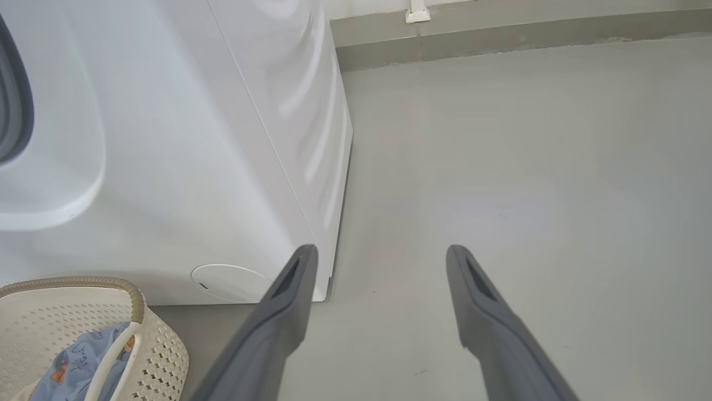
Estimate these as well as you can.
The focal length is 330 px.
### how far the spot at pixel (566, 214) from the spot at pixel (556, 111)
Measure in inches.
11.2 inches.

### the depth at the spot at pixel (566, 214) (inches)?
19.1 inches.

### Let me know the depth of the spot at pixel (95, 266). Measure in inches.
16.0 inches.

### I wonder if the spot at pixel (556, 111) is further away from the camera than the spot at pixel (112, 155). Return a boolean.
True

### Which has more distance from the camera: the spot at pixel (489, 22) or the spot at pixel (48, 156)?
The spot at pixel (489, 22).

### Does the spot at pixel (442, 130) fall at a range of less than 12 inches from the camera? Return a boolean.
False

### Find the real distance, not the image one, between the spot at pixel (112, 155) and the spot at pixel (489, 22). Measure in inches.
36.3 inches.

